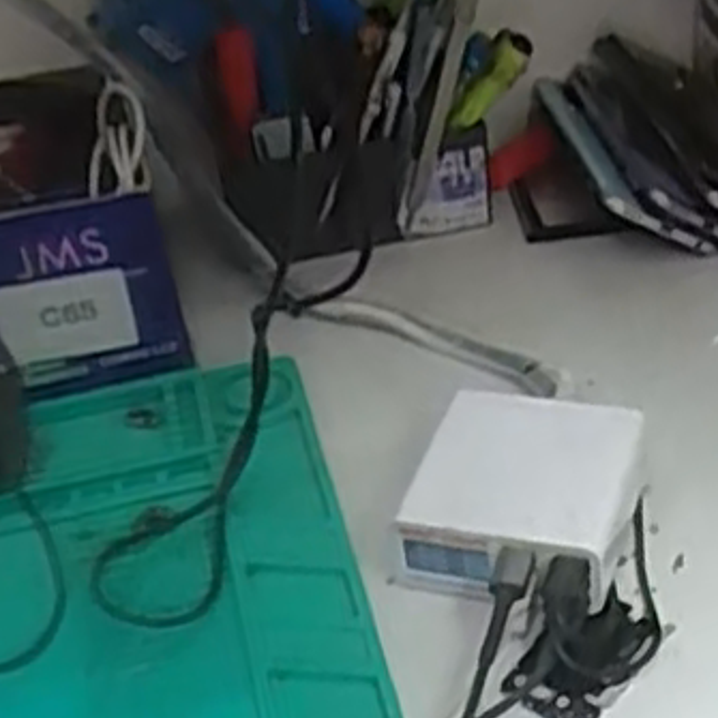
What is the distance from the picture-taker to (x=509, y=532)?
50.9cm

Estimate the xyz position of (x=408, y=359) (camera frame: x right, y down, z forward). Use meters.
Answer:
(0.025, 0.000, 0.664)

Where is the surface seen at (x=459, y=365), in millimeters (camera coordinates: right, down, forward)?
(49, 3, 649)

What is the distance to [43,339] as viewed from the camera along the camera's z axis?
64.9 cm

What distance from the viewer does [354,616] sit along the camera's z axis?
52.8 cm

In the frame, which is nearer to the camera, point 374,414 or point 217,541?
point 217,541

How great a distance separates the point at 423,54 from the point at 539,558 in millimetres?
300

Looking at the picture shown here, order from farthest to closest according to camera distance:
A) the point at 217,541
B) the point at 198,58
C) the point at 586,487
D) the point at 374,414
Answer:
the point at 198,58 > the point at 374,414 > the point at 217,541 > the point at 586,487

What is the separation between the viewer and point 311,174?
725 millimetres

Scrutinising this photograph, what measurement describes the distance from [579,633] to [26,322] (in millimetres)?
301

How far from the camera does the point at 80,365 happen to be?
0.658 meters

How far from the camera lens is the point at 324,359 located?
685 millimetres

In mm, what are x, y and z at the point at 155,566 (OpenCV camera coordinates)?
(-85, 88, 574)

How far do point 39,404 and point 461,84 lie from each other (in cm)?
26.4

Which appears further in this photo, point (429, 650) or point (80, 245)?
point (80, 245)

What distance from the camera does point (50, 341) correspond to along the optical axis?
65.0cm

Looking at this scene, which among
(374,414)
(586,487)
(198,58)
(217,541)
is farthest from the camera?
(198,58)

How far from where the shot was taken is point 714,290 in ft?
2.314

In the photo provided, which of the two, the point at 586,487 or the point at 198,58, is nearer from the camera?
the point at 586,487

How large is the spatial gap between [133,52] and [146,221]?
0.477ft

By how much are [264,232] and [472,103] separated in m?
0.129

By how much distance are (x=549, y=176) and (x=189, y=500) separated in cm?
28.6

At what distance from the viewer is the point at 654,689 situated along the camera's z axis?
1.589 feet
